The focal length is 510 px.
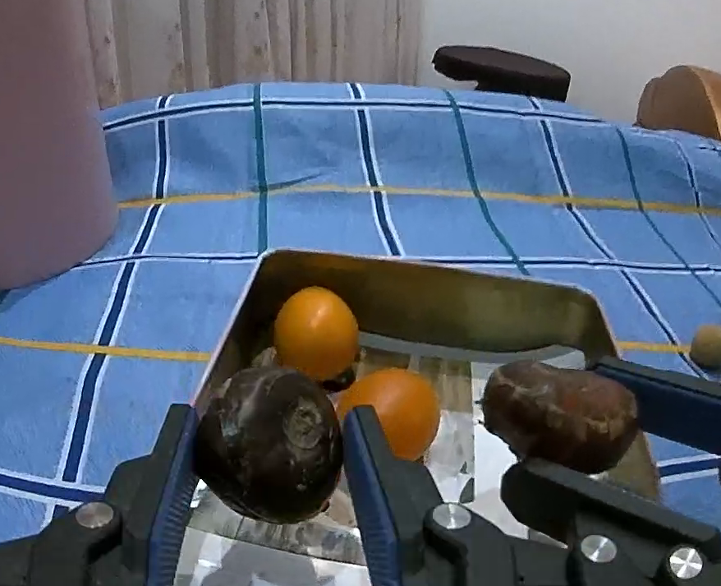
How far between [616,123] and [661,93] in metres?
1.66

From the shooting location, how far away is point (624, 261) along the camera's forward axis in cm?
31.9

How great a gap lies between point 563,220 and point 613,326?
116 mm

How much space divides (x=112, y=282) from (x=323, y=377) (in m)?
0.14

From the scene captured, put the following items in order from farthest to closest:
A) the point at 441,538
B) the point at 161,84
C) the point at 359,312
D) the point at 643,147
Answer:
the point at 161,84
the point at 643,147
the point at 359,312
the point at 441,538

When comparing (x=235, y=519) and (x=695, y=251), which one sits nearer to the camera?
(x=235, y=519)

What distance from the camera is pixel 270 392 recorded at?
11.3cm

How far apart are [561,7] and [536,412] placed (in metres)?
2.65

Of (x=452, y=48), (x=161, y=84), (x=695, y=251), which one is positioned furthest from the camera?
(x=452, y=48)

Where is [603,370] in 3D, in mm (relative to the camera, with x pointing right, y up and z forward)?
(68, -21, 128)

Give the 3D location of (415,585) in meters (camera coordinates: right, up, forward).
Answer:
(0.010, -0.045, 0.069)

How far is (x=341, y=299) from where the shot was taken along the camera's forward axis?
211 mm

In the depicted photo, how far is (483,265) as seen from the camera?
0.30 m

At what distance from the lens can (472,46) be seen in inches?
85.48

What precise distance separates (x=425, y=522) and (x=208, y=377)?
0.09 metres

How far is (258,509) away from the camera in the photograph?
0.340 ft

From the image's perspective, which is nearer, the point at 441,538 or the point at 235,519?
the point at 441,538

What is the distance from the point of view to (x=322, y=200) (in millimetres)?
339

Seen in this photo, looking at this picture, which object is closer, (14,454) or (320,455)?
(320,455)

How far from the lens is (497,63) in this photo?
1.94m

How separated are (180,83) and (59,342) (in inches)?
42.43

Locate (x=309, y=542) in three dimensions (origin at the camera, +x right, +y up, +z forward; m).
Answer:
(-0.014, -0.082, 0.152)

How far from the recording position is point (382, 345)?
0.23 m
